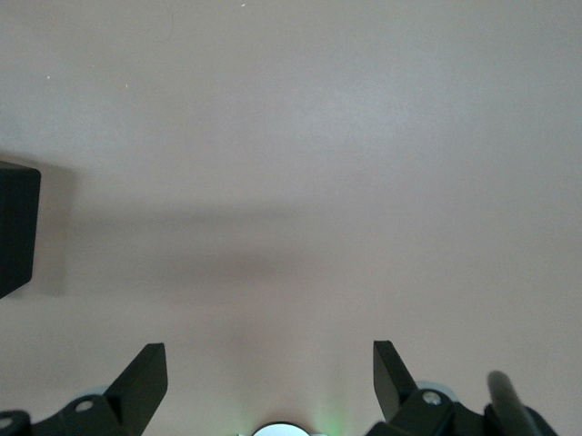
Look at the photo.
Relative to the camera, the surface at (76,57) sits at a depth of 60.5 cm.
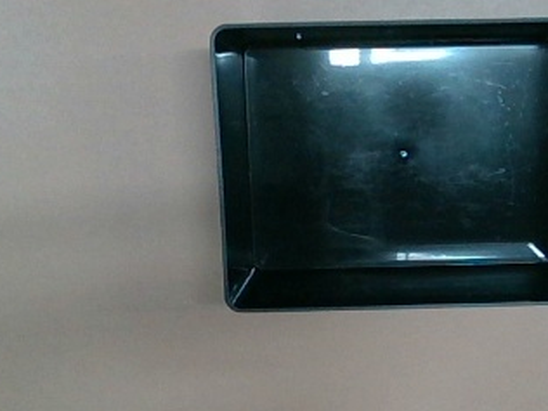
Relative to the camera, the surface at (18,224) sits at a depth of 71.3 cm.
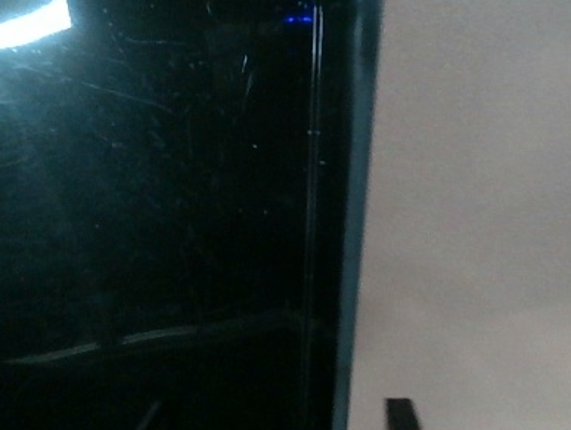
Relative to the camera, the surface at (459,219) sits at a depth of 21.8 cm.
